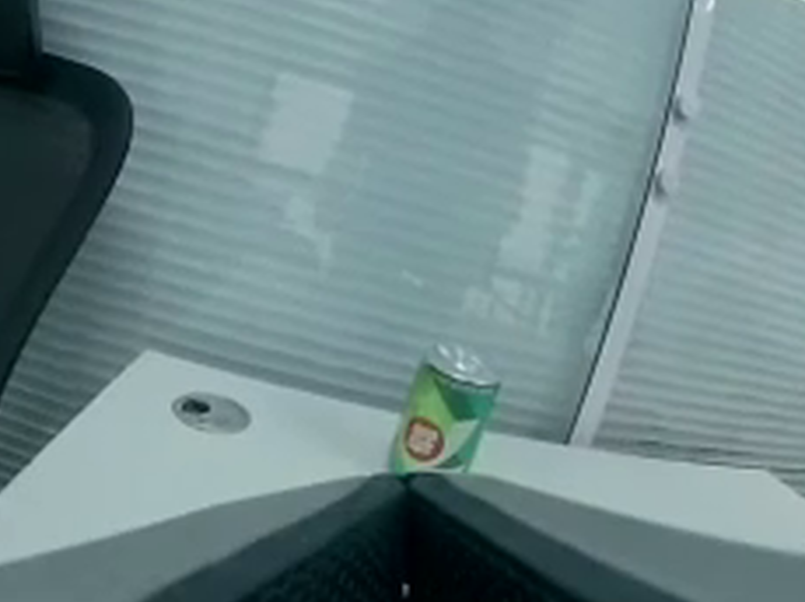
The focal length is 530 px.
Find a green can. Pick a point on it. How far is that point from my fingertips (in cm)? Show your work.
Where the fingertips would meet: at (447, 472), depth ~ 11.0 cm
Green can: at (442, 411), depth ~ 37.7 cm
Ahead = object depth - fingertip depth = 37.7 - 11.0 = 26.7 cm
Right of the fingertips ~ 1.5 cm
Down from the fingertips ~ 8.1 cm
Distance = sqrt(ahead**2 + right**2 + down**2) = sqrt(26.7**2 + 1.5**2 + 8.1**2) = 27.9 cm
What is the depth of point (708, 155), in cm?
62.2
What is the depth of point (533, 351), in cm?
62.0
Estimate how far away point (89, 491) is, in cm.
27.3
